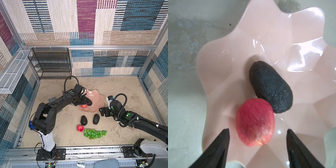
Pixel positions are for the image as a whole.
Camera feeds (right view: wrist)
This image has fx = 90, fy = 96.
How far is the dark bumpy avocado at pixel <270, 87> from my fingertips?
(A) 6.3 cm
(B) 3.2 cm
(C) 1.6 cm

A

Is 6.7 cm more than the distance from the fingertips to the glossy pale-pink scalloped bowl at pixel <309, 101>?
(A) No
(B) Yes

A

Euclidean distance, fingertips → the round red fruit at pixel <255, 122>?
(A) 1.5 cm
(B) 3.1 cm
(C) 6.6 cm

A

